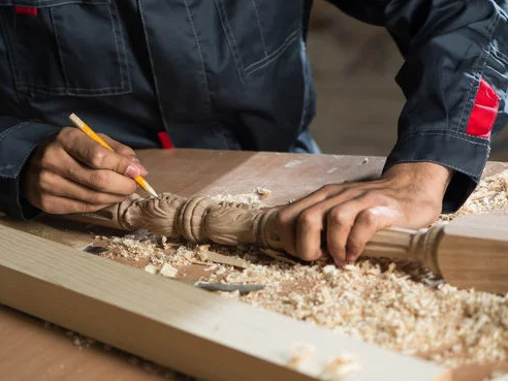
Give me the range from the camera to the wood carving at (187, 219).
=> 96.6 cm
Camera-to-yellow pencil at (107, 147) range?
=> 100.6 cm
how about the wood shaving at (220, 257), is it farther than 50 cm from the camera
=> yes
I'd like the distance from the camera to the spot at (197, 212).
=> 97.1 cm
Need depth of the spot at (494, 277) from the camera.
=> 84.3 cm
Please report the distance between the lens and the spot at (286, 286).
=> 89.3 cm
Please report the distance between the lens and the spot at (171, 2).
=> 116.1 cm
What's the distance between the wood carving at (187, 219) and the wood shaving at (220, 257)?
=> 5.2 cm
